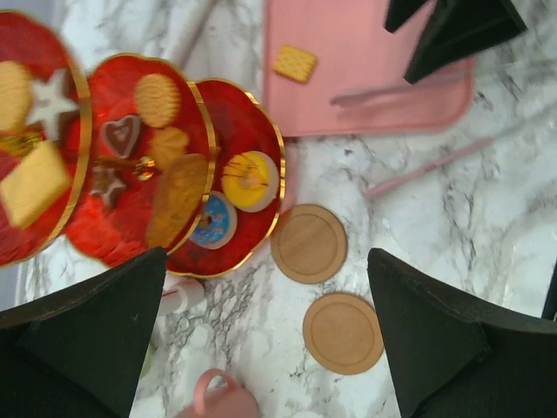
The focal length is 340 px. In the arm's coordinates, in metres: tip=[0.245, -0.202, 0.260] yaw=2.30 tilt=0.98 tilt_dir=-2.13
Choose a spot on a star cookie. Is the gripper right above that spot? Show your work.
Star cookie: at (53, 111)
Spot straight below the gripper: (360, 241)
Gap right in the picture ≈ -0.146 m
Gap up in the picture ≈ 0.086 m
Picture right, in the arm's axes = (cos(yaw), sin(yaw)) = (cos(2.30), sin(2.30)) = (-0.666, 0.746)
Picture up, in the arm's axes = (-sin(yaw), cos(yaw)) = (-0.746, -0.666)
Move = gap right · picture right + gap up · picture up = -0.146 · (-0.666, 0.746) + 0.086 · (-0.746, -0.666) = (0.033, -0.166) m
Goal = tip + move = (0.245, -0.202) + (0.033, -0.166) = (0.278, -0.368) m
Length of the move = √(0.033² + (-0.166)²) = 0.169 m
Lined up (within 0.02 m)? 0.169 ≥ 0.02, so no
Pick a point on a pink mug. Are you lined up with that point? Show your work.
Pink mug: at (231, 401)
Spot straight below the gripper: (360, 241)
Gap right in the picture ≈ -0.139 m
Gap up in the picture ≈ -0.180 m
Picture right, in the arm's axes = (cos(yaw), sin(yaw)) = (cos(2.30), sin(2.30)) = (-0.666, 0.746)
Picture up, in the arm's axes = (-sin(yaw), cos(yaw)) = (-0.746, -0.666)
Move = gap right · picture right + gap up · picture up = -0.139 · (-0.666, 0.746) + (-0.180) · (-0.746, -0.666) = (0.227, 0.016) m
Goal = tip + move = (0.245, -0.202) + (0.227, 0.016) = (0.472, -0.186) m
Length of the move = √(0.227² + 0.016²) = 0.228 m
Lined up (within 0.02 m)? 0.228 ≥ 0.02, so no
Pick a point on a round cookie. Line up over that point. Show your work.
Round cookie: at (157, 95)
Spot straight below the gripper: (360, 241)
Gap right in the picture ≈ -0.153 m
Gap up in the picture ≈ 0.134 m
Picture right, in the arm's axes = (cos(yaw), sin(yaw)) = (cos(2.30), sin(2.30)) = (-0.666, 0.746)
Picture up, in the arm's axes = (-sin(yaw), cos(yaw)) = (-0.746, -0.666)
Move = gap right · picture right + gap up · picture up = -0.153 · (-0.666, 0.746) + 0.134 · (-0.746, -0.666) = (0.002, -0.203) m
Goal = tip + move = (0.245, -0.202) + (0.002, -0.203) = (0.247, -0.405) m
Length of the move = √(0.002² + (-0.203)²) = 0.203 m
Lined up before the move (within 0.02 m)? 0.203 ≥ 0.02, so no
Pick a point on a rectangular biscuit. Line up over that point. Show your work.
Rectangular biscuit: at (294, 63)
Spot straight below the gripper: (360, 241)
Gap right in the picture ≈ -0.066 m
Gap up in the picture ≈ 0.202 m
Picture right, in the arm's axes = (cos(yaw), sin(yaw)) = (cos(2.30), sin(2.30)) = (-0.666, 0.746)
Picture up, in the arm's axes = (-sin(yaw), cos(yaw)) = (-0.746, -0.666)
Move = gap right · picture right + gap up · picture up = -0.066 · (-0.666, 0.746) + 0.202 · (-0.746, -0.666) = (-0.107, -0.184) m
Goal = tip + move = (0.245, -0.202) + (-0.107, -0.184) = (0.138, -0.386) m
Length of the move = √((-0.107)² + (-0.184)²) = 0.213 m
Lined up before the move (within 0.02 m)? 0.213 ≥ 0.02, so no
